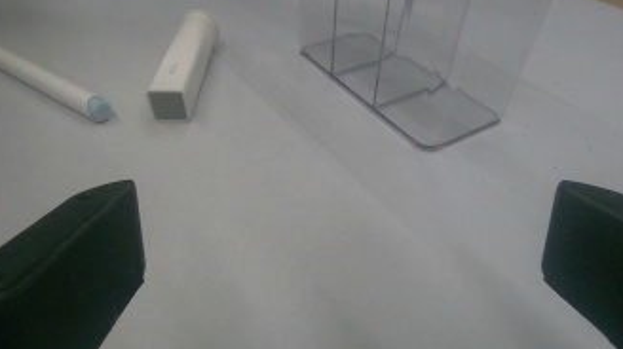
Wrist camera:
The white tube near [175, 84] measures 2.3 centimetres across.
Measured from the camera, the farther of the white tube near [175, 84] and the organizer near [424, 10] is the white tube.
